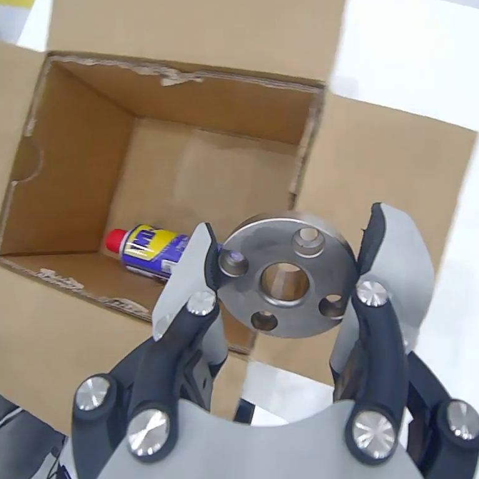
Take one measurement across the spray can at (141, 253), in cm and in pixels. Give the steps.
Real size ≈ 6.2 cm
Edges: (135, 273), (151, 226)
Size in pixels = √((151 − 135)² + (273 − 226)²) = 50 px
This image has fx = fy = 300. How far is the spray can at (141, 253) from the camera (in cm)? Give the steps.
Distance = focal length × real size / size in pixels = 300 × 6.2 / 50 = 37.2 cm
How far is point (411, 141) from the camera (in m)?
0.232
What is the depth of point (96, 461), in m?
0.060
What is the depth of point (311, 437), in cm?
5.7
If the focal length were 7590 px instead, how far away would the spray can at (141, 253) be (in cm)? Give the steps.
Distance = focal length × real size / size in pixels = 7590 × 6.2 / 50 = 941.2 cm
